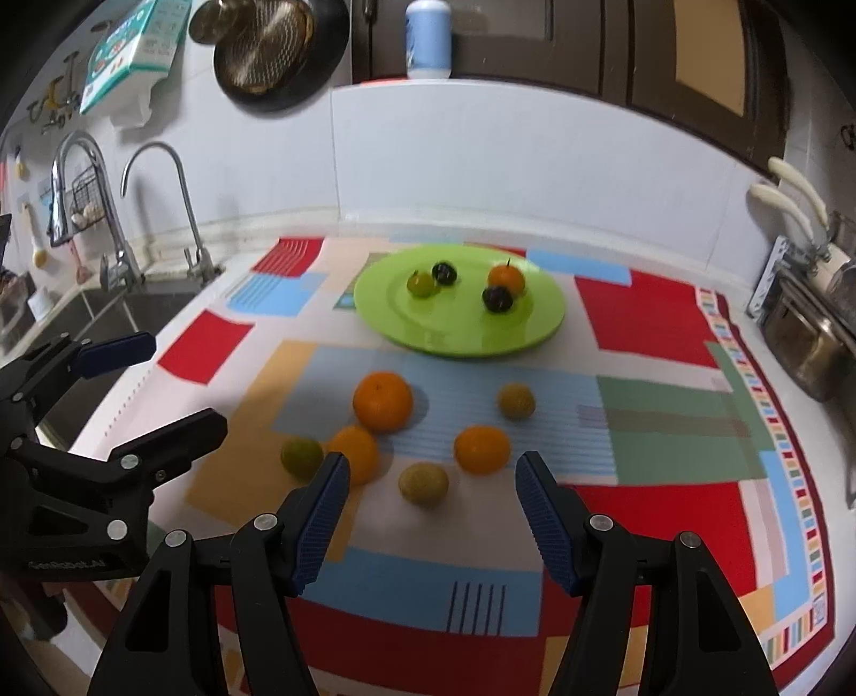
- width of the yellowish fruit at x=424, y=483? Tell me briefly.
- To grasp the yellowish fruit at x=424, y=483, the gripper must open about 1.1 inches.
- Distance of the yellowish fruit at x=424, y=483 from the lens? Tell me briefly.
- The range from the camera to the yellowish fruit at x=424, y=483 is 6.9 inches.
